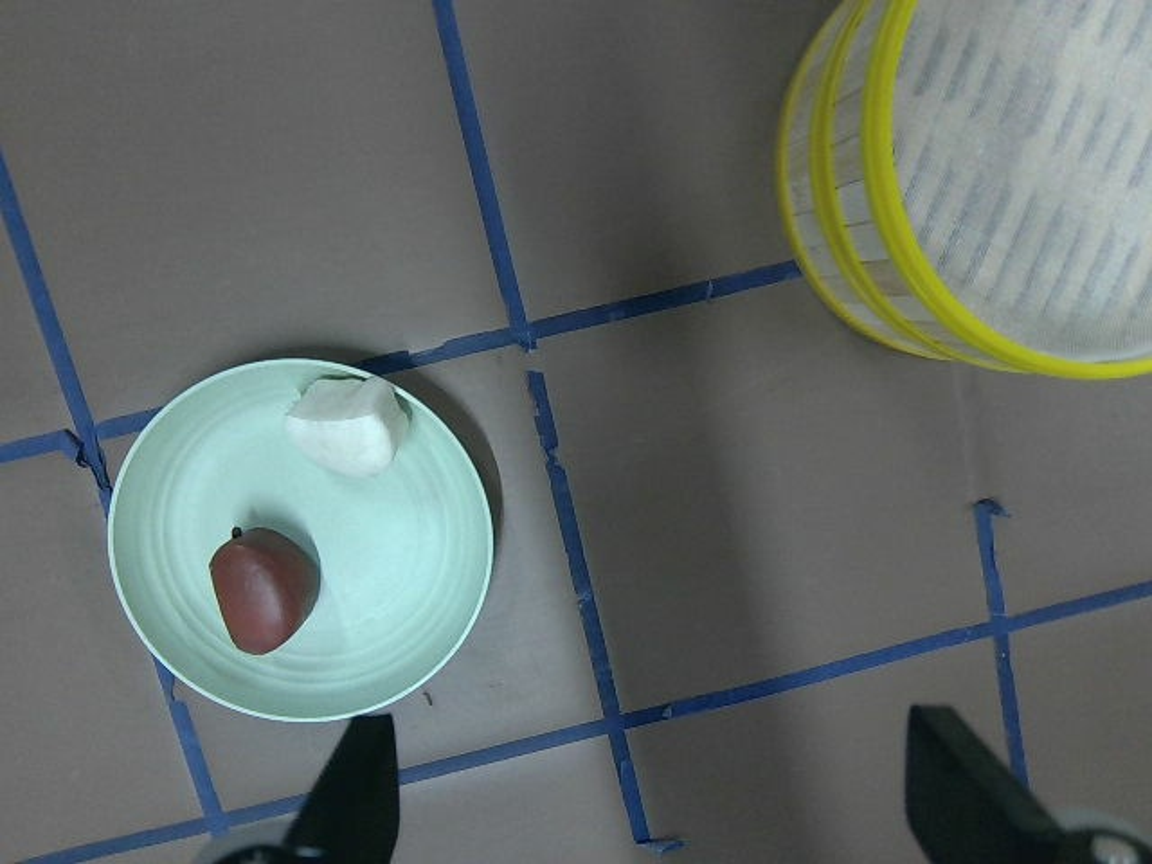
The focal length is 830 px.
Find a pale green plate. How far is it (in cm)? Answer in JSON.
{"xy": [398, 539], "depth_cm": 46.5}
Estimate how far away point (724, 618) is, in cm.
49.3
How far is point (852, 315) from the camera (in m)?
0.441
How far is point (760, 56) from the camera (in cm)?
44.2
